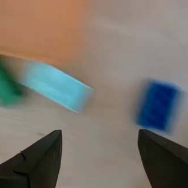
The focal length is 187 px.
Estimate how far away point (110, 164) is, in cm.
22.5
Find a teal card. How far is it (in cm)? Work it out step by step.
Position in the image: (58, 86)
Edges: (22, 67), (86, 101)
Apparent size = sqrt((86 - 22)^2 + (101 - 67)^2) = 72 px
Physical size: about 8.4 cm
Distance from the camera = focal length * physical size / apparent size = 187 * 8.4 / 72 = 21.8 cm
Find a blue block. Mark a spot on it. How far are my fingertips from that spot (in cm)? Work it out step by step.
Where the fingertips would meet: pixel (99, 136), depth: about 10.9 cm
Blue block: pixel (157, 105), depth: about 19.8 cm
Ahead = object depth - fingertip depth = 19.8 - 10.9 = 8.9 cm
Right of the fingertips: about 7.0 cm
Down from the fingertips: about -1.8 cm
Distance = sqrt(ahead^2 + right^2 + down^2) = sqrt(8.9^2 + 7.0^2 + (-1.8)^2) = 11.5 cm
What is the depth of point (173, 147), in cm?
7.8
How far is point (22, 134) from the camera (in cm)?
22.6
